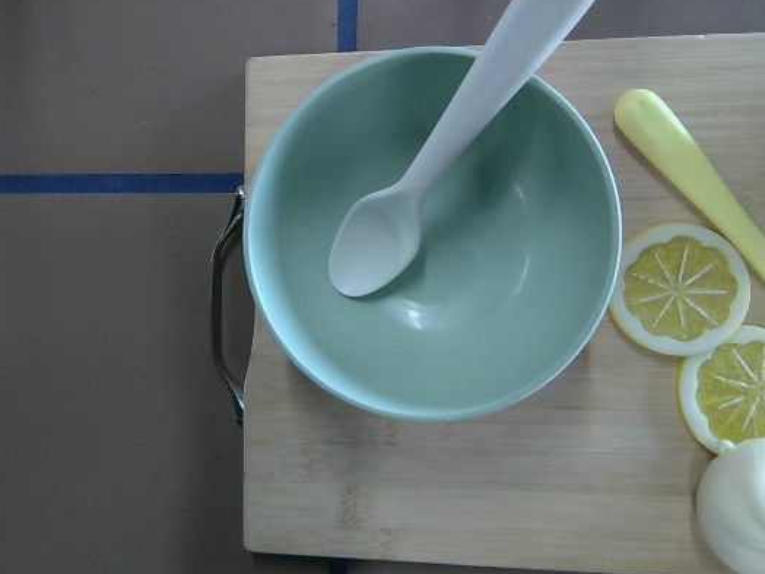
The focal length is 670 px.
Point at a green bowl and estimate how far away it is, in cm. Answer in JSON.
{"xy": [434, 234], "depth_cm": 29.7}
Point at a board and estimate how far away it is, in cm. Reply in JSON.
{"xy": [460, 497], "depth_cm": 31.3}
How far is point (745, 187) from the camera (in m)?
0.301
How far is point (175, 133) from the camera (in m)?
0.351
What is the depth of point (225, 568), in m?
0.339
